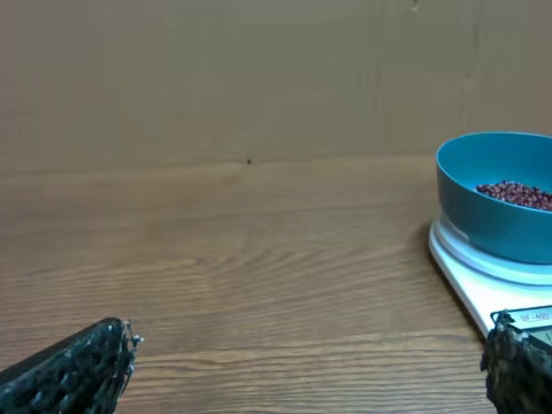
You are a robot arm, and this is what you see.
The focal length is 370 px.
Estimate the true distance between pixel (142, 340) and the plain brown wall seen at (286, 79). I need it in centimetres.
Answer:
40.3 cm.
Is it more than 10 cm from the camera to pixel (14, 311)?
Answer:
Yes.
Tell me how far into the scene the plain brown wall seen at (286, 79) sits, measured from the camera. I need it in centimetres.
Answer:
55.5 cm.
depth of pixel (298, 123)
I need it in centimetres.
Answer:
58.8 cm.
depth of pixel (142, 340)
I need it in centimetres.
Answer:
31.3 cm.
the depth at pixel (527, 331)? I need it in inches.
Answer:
10.2 in.
